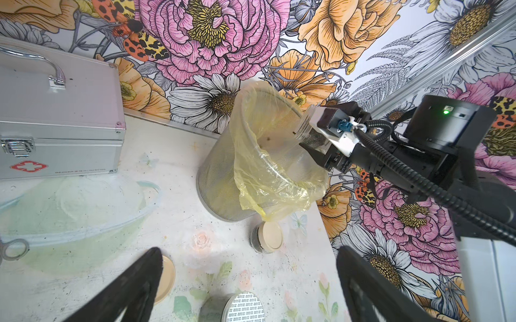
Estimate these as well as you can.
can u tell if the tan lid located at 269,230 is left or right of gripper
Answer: Right.
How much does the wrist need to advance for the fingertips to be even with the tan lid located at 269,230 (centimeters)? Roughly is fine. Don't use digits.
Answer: Twenty-nine centimetres.
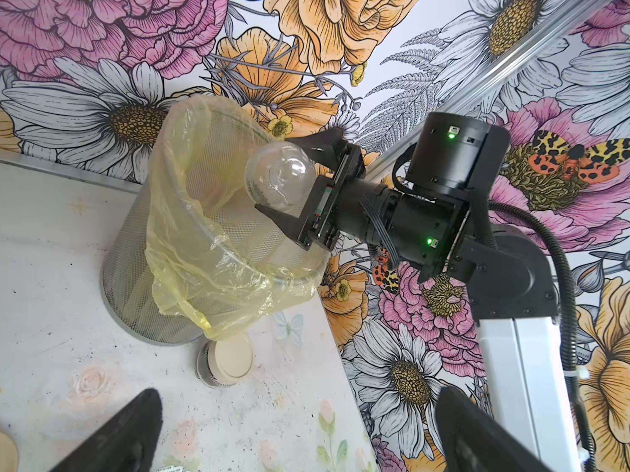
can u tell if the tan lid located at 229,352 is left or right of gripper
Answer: Left.
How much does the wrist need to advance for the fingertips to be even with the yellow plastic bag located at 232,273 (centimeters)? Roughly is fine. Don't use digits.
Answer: Sixteen centimetres.
